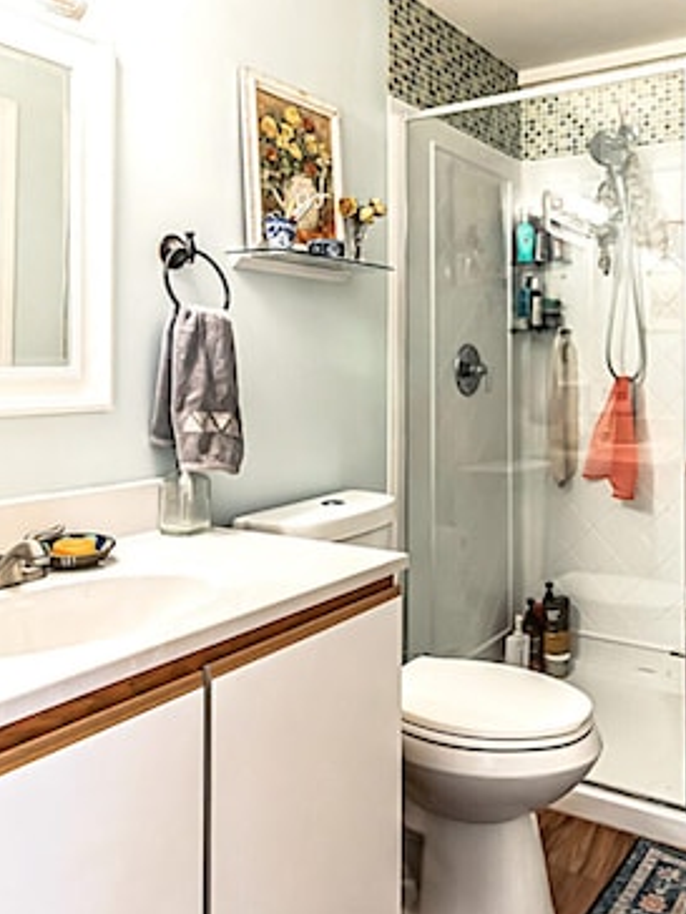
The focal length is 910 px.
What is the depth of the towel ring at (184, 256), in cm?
188.4
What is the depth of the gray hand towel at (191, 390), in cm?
184.3
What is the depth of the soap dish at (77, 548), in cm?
154.7
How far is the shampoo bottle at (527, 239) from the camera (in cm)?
280.8
